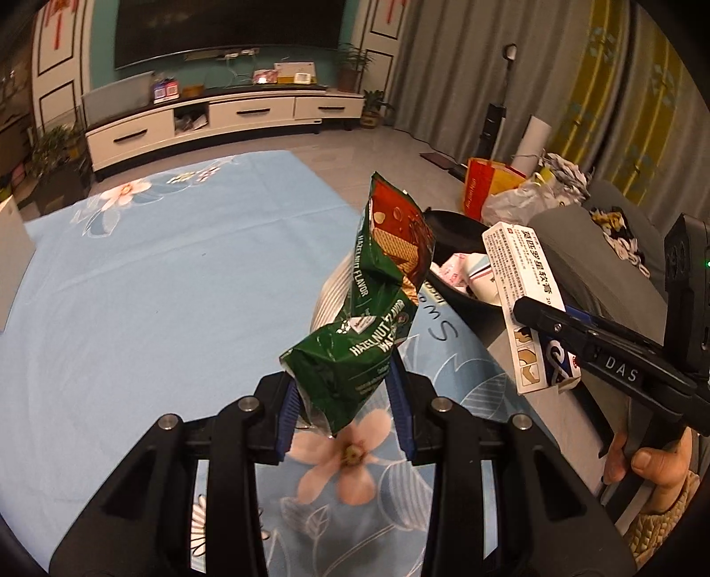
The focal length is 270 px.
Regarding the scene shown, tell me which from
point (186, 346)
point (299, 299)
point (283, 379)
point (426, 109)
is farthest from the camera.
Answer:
point (426, 109)

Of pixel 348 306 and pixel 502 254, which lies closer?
pixel 348 306

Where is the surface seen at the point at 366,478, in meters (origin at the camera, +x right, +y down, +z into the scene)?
(0.017, 0.141, 0.164)

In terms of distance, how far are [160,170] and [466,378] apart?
1740mm

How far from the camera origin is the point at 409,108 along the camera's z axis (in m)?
2.142

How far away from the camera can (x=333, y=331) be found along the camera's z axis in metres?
0.102

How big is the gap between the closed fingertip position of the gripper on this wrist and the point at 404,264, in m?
0.056

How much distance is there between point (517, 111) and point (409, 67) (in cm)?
115.1

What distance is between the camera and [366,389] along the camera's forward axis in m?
0.100

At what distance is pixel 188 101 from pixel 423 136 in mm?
1972

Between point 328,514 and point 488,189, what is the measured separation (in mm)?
1324

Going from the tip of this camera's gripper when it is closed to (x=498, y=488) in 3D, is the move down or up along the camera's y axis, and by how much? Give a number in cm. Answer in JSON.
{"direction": "down", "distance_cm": 2.3}

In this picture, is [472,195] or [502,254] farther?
[472,195]

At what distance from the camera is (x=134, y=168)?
4.091 feet

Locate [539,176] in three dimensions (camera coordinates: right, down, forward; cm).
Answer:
(85.0, -47.4, 88.7)

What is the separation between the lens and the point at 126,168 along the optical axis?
3.973 ft

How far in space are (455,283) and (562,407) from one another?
0.744 meters

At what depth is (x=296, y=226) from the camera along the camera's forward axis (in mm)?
345

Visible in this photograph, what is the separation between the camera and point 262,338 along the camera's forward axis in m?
0.231

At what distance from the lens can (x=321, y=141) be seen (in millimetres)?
1739

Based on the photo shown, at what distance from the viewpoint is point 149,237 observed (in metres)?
0.292

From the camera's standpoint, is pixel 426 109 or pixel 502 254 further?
pixel 426 109

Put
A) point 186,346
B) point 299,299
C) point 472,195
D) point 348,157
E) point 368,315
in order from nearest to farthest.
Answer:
point 368,315, point 186,346, point 299,299, point 472,195, point 348,157

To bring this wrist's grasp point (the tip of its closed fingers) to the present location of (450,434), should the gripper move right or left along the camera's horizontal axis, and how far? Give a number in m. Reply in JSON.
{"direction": "right", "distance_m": 0.029}

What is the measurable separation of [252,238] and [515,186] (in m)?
1.238

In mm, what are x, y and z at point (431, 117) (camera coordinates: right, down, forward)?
(788, -1504, 2013)

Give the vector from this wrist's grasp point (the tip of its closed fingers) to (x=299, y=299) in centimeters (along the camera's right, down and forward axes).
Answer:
(-4.3, -2.1, 13.5)
